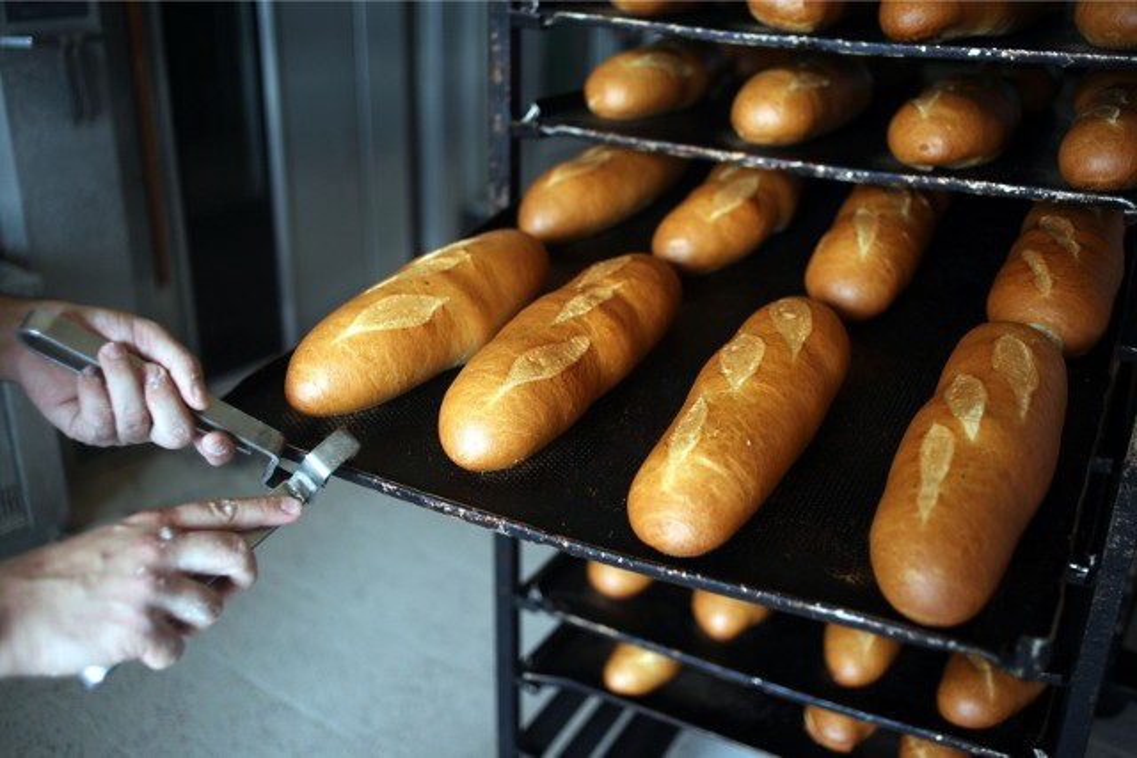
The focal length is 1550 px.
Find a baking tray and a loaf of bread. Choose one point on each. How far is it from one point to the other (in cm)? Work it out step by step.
Baking tray: at (826, 474), depth ≈ 104.0 cm
Loaf of bread: at (969, 474), depth ≈ 96.5 cm
Difference across the image ≈ 7.6 cm
Depth difference = 104.0 - 96.5 = 7.5 cm
Straight-line distance = √(difference across the image² + depth difference²) = √(7.6² + 7.5²) = 10.7 cm
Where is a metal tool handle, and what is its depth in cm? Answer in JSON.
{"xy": [86, 355], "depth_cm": 99.3}
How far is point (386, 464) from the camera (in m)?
1.037
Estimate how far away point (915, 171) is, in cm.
115.0
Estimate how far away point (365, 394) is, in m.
1.071
